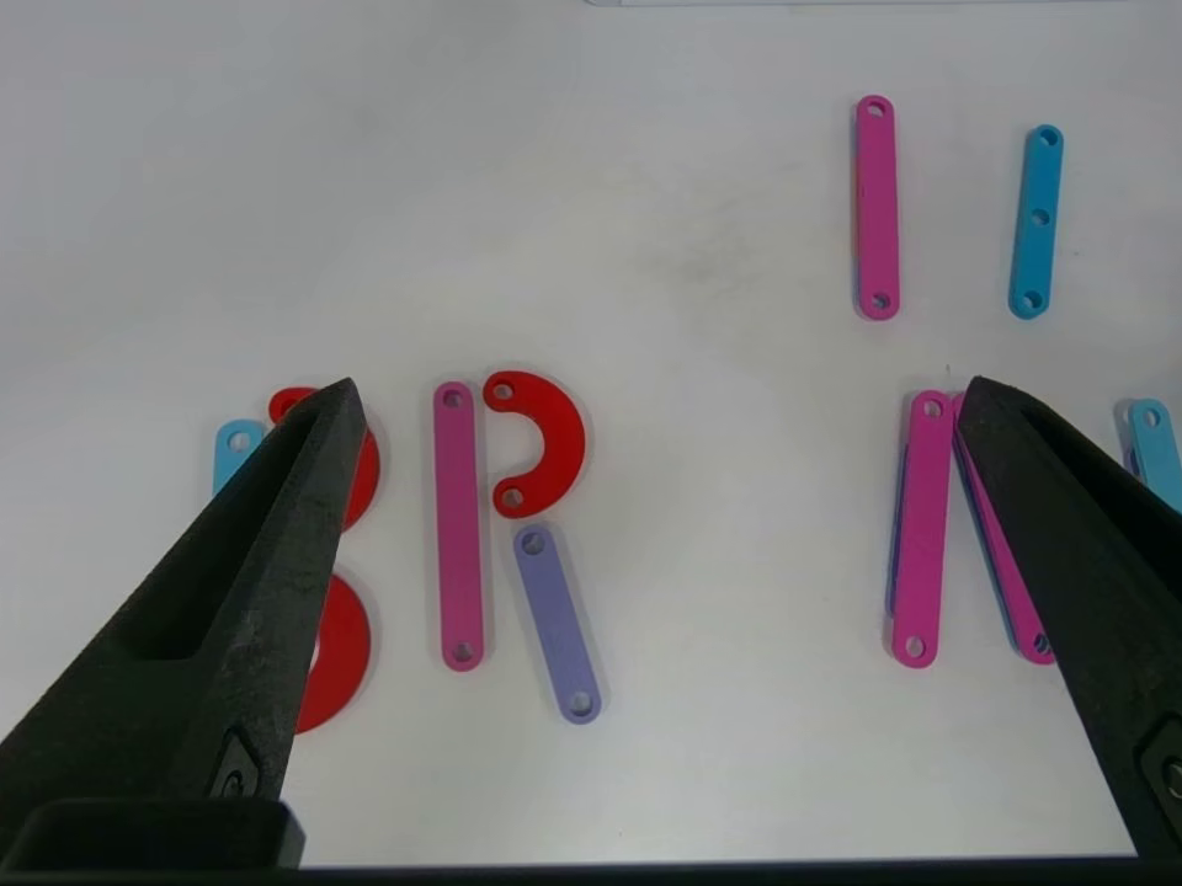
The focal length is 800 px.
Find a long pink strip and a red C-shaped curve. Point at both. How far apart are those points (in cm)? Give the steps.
Long pink strip: at (925, 496), depth ≈ 37.0 cm
Red C-shaped curve: at (520, 391), depth ≈ 37.4 cm
Gap across the image ≈ 19.5 cm
Depth gap = 37.4 - 37.0 = 0.4 cm
Straight-line distance = √(gap across the image² + depth gap²) = √(19.5² + 0.4²) = 19.5 cm
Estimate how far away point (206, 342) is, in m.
0.373
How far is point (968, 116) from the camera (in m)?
0.445
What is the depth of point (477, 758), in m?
0.332
